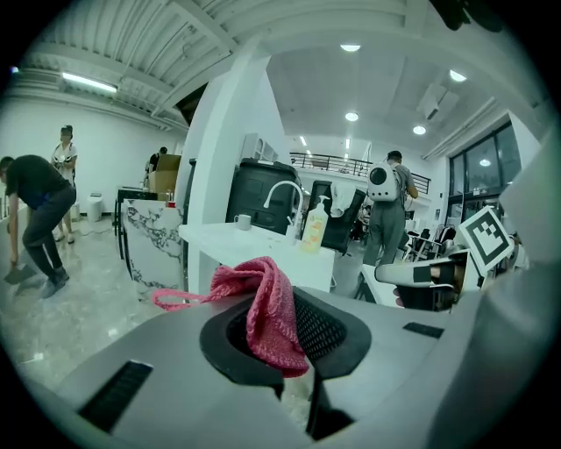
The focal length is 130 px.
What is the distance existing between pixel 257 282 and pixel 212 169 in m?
1.020

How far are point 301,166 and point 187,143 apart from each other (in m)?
5.496

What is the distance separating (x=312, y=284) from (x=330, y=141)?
6.907 meters

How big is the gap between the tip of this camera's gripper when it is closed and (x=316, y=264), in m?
0.472

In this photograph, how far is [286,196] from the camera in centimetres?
112.7

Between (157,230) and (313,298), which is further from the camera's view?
(157,230)

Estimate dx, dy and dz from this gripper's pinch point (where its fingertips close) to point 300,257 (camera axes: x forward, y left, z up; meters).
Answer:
(0.511, -0.082, -0.107)

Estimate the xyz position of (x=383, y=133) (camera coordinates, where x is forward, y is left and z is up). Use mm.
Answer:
(4134, -4314, 3821)

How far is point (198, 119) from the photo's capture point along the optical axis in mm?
1435

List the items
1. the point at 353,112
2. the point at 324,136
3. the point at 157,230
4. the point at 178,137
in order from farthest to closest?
the point at 324,136, the point at 353,112, the point at 178,137, the point at 157,230

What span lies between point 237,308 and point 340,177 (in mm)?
6304

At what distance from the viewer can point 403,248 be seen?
7.105ft

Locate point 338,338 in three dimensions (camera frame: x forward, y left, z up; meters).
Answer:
(0.053, -0.030, -0.060)

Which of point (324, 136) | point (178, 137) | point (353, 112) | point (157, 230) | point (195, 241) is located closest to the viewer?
point (195, 241)

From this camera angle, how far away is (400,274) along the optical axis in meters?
0.135

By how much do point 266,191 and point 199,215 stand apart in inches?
22.73

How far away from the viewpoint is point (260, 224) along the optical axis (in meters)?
1.142

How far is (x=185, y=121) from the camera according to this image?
2403 mm

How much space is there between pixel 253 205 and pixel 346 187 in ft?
2.649

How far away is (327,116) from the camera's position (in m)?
4.538

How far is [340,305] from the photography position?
70 millimetres

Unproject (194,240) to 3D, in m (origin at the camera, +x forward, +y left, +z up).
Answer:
(0.511, 0.376, -0.073)

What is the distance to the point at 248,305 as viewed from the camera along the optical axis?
0.076 meters

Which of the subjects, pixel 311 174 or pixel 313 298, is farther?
pixel 311 174

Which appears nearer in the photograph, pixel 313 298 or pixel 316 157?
pixel 313 298

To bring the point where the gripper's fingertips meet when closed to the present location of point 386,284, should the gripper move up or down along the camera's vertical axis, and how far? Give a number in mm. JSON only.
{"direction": "down", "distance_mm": 206}

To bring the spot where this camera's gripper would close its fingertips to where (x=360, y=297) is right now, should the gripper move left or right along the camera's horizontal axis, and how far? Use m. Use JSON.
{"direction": "right", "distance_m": 0.436}
